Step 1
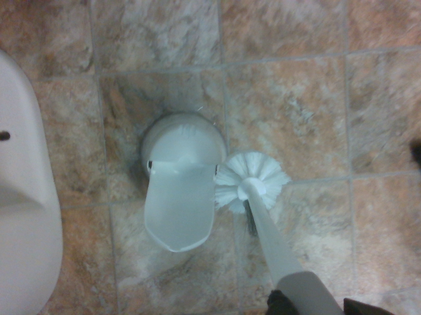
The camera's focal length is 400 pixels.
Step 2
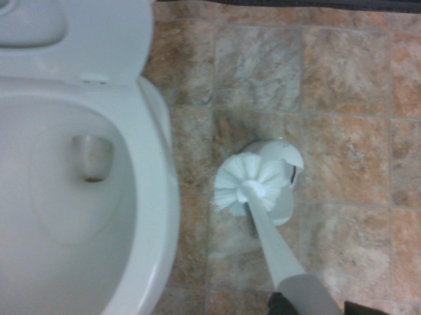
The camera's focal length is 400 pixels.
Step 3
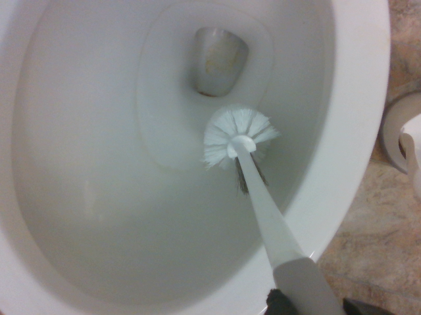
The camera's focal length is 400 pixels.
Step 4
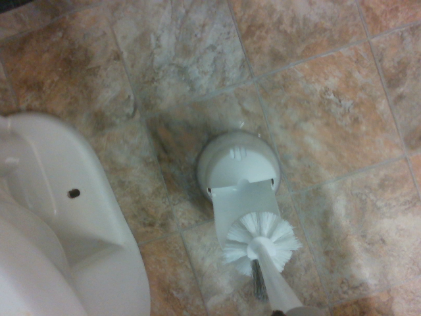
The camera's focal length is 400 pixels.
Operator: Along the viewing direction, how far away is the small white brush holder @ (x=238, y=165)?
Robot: About 489 millimetres
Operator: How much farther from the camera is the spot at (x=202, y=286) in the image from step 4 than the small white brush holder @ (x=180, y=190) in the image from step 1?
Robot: 137 millimetres
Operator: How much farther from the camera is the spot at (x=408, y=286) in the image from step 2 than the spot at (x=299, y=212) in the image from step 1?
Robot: 194 millimetres
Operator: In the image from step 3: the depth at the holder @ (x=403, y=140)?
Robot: About 600 millimetres
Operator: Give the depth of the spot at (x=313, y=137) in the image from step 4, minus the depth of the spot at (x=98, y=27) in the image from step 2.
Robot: 275 millimetres
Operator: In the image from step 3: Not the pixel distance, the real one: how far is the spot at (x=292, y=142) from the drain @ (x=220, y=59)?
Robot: About 268 millimetres
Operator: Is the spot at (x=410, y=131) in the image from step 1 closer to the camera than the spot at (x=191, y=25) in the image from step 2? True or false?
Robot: True
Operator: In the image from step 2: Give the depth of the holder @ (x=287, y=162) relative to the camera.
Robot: About 690 millimetres
